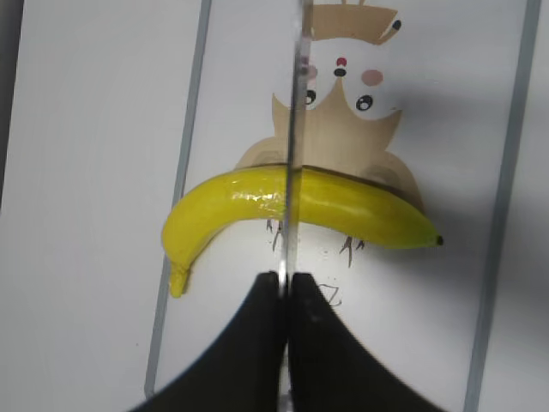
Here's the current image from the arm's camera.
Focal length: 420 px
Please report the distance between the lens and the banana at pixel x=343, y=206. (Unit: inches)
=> 9.6 inches.
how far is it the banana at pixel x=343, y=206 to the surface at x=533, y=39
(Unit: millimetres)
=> 144 millimetres.
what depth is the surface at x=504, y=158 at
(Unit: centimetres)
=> 24.7 centimetres.
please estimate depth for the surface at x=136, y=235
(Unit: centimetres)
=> 31.8 centimetres.
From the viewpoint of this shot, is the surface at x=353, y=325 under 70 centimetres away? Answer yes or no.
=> Yes.
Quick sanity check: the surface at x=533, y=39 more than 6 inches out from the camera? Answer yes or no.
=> Yes.
